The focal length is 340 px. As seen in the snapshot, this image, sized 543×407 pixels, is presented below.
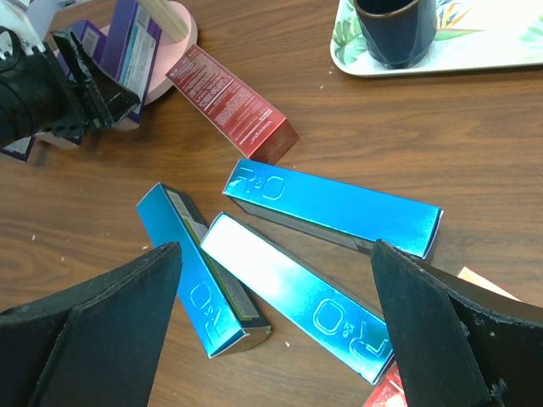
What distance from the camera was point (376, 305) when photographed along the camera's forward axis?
280 mm

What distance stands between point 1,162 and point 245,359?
615 millimetres

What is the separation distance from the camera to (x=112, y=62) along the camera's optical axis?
0.421 meters

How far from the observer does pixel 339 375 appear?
0.904ft

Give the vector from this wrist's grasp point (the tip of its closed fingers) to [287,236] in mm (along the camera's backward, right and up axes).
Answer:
(-184, 10, -9)

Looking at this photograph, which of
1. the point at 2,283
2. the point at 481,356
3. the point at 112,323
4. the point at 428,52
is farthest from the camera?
the point at 2,283

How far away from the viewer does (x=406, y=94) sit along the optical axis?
12.88 inches

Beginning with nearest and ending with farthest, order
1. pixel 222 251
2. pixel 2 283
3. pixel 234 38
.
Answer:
pixel 222 251, pixel 234 38, pixel 2 283

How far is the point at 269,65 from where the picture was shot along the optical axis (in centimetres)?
41.3

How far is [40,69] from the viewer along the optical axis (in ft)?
1.030

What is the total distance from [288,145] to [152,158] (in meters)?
0.202

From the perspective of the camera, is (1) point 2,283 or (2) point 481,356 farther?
(1) point 2,283

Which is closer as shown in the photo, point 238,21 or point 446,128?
point 446,128

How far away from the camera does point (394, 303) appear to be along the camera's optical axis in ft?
0.393

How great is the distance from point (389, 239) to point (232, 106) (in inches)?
8.64

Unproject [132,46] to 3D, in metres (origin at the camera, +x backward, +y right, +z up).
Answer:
(-0.430, -0.189, 0.212)

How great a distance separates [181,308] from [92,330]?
29.3cm

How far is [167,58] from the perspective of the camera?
45.4 centimetres

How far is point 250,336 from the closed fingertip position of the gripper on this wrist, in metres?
0.155

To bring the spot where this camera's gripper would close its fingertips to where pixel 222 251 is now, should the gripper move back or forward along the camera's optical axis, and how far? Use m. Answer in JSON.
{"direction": "forward", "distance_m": 0.151}

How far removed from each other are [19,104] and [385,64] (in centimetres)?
34.3

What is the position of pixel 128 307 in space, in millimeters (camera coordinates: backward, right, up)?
(-100, -45, -30)

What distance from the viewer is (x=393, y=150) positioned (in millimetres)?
316

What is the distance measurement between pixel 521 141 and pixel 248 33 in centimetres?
34.9

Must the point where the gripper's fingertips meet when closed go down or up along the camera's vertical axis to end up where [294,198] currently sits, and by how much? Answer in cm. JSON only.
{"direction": "up", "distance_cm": 2.6}

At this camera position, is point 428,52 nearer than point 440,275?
No

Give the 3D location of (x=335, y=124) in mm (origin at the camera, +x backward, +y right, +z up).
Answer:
(-349, 60, 89)
